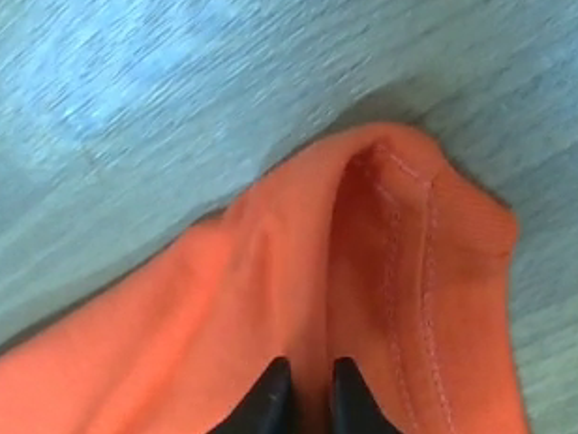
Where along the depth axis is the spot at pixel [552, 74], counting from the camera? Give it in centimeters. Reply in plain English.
13.1 cm.
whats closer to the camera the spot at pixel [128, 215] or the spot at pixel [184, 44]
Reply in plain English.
The spot at pixel [184, 44] is the nearer one.
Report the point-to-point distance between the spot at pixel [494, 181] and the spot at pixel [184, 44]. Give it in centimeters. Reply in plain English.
It's about 6.5 cm.
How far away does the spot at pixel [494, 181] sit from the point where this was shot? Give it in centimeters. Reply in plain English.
Roughly 14.3 cm from the viewpoint.
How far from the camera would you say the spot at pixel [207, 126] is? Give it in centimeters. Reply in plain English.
It's 15.1 cm away.
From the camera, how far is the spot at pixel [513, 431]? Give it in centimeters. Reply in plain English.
17.2 cm from the camera.
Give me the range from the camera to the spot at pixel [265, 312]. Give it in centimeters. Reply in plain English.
Depth: 15.7 cm.
